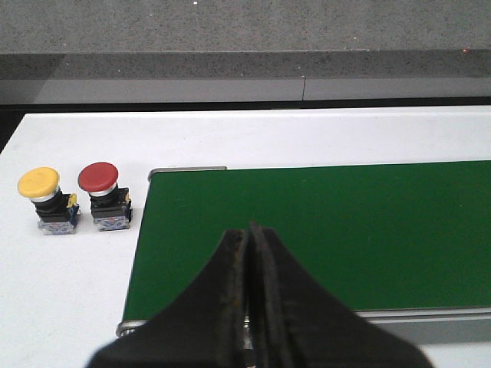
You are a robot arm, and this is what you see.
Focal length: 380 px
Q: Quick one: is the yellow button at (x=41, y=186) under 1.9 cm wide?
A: nope
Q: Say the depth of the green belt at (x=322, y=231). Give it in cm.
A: It's about 33.2 cm away.
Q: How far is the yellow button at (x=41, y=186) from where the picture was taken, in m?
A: About 0.367 m from the camera.
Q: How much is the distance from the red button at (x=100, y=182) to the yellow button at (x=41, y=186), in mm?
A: Around 57 mm, point to point.
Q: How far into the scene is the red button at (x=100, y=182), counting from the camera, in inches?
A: Its depth is about 14.6 in.
